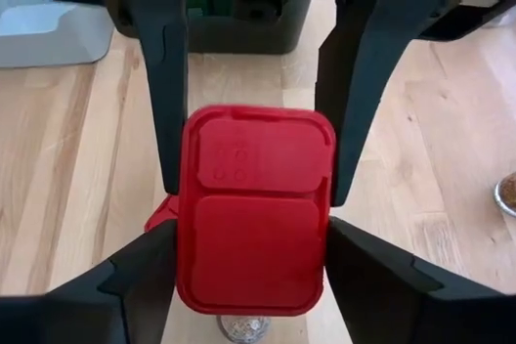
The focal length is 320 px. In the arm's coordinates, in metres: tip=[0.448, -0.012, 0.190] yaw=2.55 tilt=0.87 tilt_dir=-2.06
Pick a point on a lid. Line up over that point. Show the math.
Lid: pixel (259, 150)
Where the gripper would land: (248, 231)
Error right in the picture ≈ 0.004 m
Error up in the picture ≈ 0.015 m
Picture right, in the arm's axes = (cos(yaw), sin(yaw)) = (cos(2.55), sin(2.55)) = (-0.830, 0.558)
Picture up, in the arm's axes = (-sin(yaw), cos(yaw)) = (-0.558, -0.830)
Move = error right * picture right + error up * picture up = 0.004 * (-0.830, 0.558) + 0.015 * (-0.558, -0.830) = (-0.012, -0.010) m
Goal = tip + move = (0.448, -0.012) + (-0.012, -0.010) = (0.436, -0.022) m
Distance to move = sqrt((-0.012)^2 + (-0.010)^2) = 0.016 m
Lined up already (within 0.02 m)? 0.016 < 0.02, so yes
